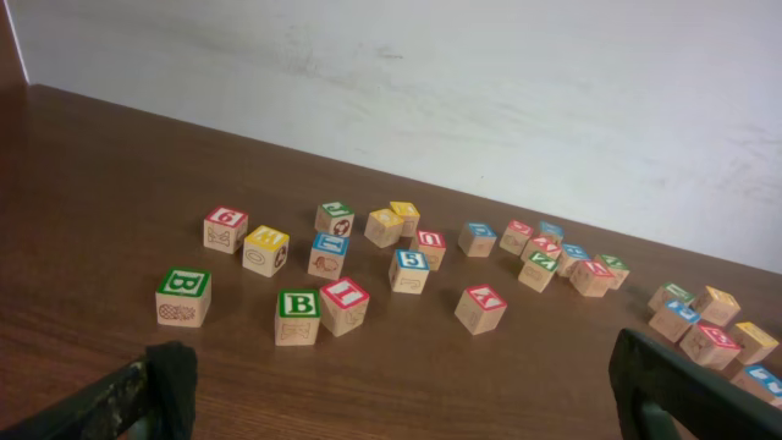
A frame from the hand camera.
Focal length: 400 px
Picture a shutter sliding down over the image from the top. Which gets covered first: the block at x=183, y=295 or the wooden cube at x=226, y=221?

the wooden cube

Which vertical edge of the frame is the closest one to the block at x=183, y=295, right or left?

left

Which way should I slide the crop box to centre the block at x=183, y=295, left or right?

left

